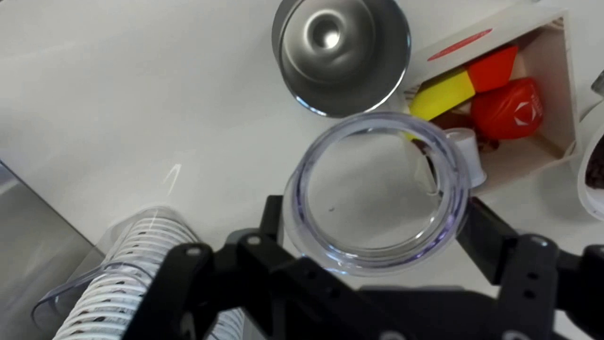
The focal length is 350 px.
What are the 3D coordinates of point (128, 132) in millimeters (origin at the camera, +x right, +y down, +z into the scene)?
(-166, -37, 331)

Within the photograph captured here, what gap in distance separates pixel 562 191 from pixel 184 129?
1.354 feet

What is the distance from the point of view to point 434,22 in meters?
0.30

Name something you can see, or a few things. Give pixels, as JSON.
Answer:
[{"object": "clear lid", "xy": [378, 191]}]

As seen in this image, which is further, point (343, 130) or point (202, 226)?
point (202, 226)

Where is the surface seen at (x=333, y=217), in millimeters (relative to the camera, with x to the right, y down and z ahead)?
(35, 52, 393)

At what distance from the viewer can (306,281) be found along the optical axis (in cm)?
8.9

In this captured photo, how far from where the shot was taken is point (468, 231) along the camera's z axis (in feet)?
0.49

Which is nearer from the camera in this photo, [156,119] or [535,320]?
[535,320]

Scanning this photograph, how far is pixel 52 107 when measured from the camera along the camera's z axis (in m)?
0.32

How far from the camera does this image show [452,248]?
0.42m

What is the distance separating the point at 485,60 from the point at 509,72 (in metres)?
0.02

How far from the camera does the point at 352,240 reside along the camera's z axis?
1.346 ft

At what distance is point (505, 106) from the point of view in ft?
0.95

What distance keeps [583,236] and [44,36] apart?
605 mm

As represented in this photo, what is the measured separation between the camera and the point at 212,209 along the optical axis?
37.9 cm

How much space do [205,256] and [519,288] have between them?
0.09 metres

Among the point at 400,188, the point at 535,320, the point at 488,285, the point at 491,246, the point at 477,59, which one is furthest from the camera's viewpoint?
the point at 488,285
